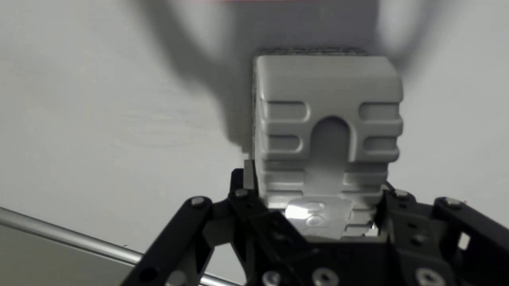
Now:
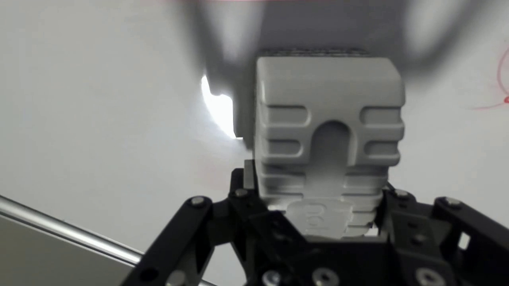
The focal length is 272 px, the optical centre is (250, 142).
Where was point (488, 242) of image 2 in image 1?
on the gripper
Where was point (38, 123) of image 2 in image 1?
hidden
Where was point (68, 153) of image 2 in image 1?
hidden
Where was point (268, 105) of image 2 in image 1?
moved
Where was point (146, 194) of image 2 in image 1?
hidden
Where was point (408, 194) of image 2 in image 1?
on the gripper
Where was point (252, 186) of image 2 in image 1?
on the gripper
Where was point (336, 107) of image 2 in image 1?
moved
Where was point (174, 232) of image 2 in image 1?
on the gripper
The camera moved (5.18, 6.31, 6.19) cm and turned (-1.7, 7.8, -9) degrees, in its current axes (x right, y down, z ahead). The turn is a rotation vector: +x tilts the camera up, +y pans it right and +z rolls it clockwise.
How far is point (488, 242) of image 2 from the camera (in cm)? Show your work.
Same point in image 1: it moves with the camera, so can't triangulate
Depth by eye ≈ 9.7 cm
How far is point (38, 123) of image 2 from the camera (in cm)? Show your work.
Same point in image 1: hidden, so can't triangulate
Depth by eye ≈ 17.5 cm
